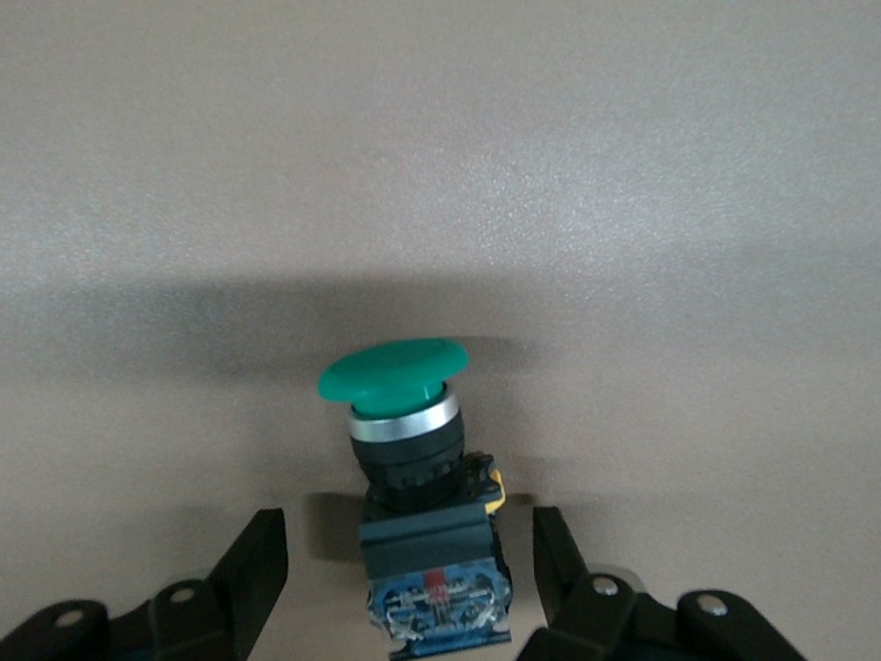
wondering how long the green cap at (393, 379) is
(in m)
I make the green cap at (393, 379) about 0.038 m.
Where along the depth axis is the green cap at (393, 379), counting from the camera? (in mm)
I'd say 129 mm.
